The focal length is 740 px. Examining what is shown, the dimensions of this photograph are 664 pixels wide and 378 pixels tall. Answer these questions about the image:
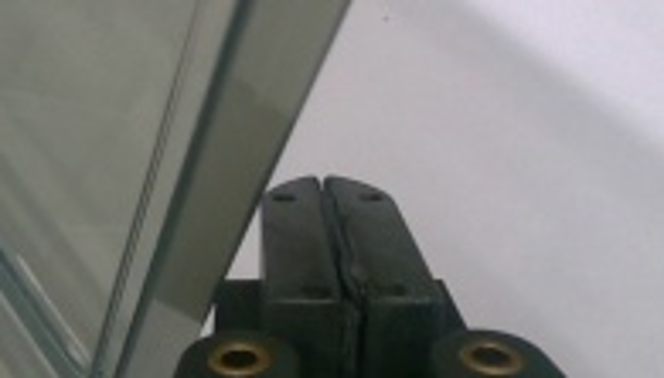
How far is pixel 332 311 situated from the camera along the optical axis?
0.078 metres

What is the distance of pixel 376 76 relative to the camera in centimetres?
19.4

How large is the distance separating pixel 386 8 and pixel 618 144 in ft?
0.225

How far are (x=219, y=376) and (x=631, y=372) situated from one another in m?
0.121

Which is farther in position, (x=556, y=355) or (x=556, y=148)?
(x=556, y=148)

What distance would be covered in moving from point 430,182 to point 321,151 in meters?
0.027

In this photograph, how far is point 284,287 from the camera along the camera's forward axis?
0.080 m

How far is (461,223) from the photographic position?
0.176 m

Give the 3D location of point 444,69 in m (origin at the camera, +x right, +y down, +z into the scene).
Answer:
(0.028, -0.031, 0.195)

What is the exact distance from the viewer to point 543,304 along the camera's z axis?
0.168 m

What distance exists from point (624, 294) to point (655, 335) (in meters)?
0.010

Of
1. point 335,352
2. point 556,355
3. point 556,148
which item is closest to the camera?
point 335,352

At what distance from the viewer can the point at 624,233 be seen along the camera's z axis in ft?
0.578

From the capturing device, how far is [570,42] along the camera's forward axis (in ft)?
0.654

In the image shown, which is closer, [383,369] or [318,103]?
[383,369]

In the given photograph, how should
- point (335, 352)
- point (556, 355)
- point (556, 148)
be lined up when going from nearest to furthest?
1. point (335, 352)
2. point (556, 355)
3. point (556, 148)

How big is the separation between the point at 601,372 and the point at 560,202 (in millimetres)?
40

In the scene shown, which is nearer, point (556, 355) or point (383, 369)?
point (383, 369)

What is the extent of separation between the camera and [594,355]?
0.163m

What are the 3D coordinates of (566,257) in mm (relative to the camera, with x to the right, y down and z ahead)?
(53, 15, 173)

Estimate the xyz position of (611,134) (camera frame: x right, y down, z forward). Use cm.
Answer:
(6.7, -1.3, 18.7)

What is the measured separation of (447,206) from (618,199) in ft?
0.129

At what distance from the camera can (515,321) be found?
0.166 meters
